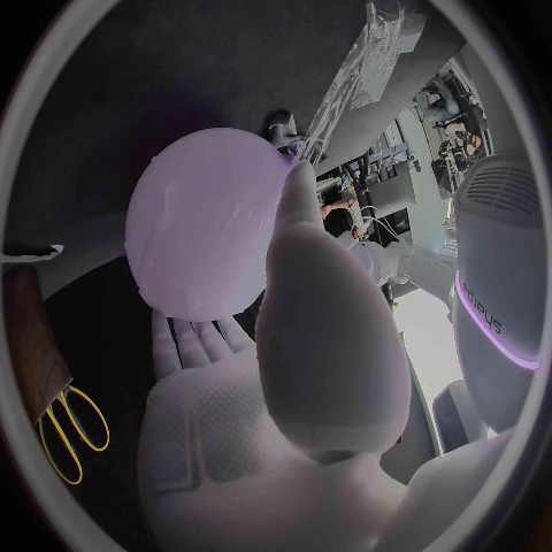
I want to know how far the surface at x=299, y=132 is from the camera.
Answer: 8.1 in.
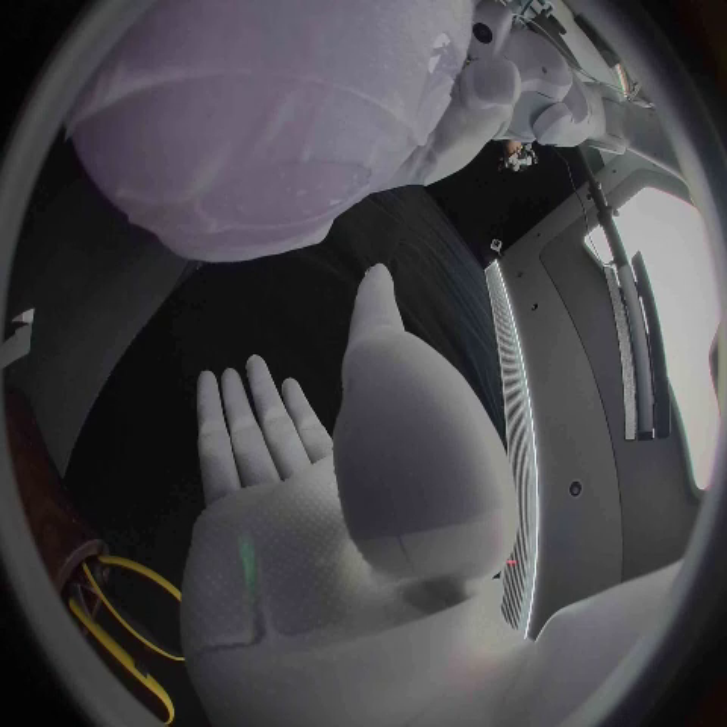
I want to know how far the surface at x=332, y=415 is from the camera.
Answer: 23.3 in.
